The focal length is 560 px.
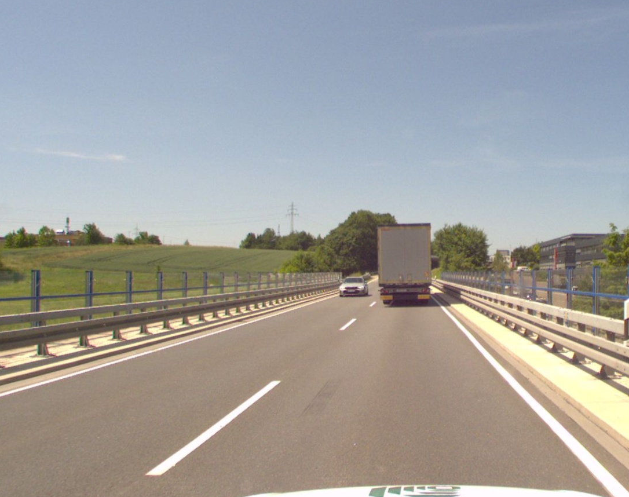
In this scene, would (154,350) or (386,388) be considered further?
(154,350)

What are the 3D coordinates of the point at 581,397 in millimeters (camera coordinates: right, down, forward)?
(3157, 1733, 6136)

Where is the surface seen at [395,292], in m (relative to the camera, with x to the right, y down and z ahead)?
(4.08, 2.10, 26.91)

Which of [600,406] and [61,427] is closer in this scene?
[600,406]

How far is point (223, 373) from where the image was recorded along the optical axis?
30.9ft

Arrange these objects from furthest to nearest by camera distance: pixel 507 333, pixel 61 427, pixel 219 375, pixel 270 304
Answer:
pixel 270 304, pixel 507 333, pixel 219 375, pixel 61 427

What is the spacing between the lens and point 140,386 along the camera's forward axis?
28.3 ft

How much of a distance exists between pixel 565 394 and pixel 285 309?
20.5 m

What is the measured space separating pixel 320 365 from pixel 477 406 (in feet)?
13.3

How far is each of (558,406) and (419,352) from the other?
16.3ft

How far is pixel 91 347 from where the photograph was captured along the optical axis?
12775 mm

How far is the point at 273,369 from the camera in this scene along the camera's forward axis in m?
9.78

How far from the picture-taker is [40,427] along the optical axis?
21.4ft

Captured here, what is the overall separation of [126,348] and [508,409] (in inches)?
363

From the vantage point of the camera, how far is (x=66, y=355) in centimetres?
1173

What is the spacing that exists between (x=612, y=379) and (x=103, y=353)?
9.63 m

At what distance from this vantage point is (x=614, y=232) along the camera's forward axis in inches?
916

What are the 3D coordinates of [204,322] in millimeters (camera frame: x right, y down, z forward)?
(-3383, 2389, 18998)

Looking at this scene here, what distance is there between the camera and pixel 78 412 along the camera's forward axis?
23.7 feet

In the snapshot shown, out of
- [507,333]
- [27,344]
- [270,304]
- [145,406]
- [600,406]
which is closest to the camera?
[600,406]

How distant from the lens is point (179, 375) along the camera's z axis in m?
9.63

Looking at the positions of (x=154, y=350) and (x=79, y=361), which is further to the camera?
(x=154, y=350)

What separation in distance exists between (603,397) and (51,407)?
6.76m
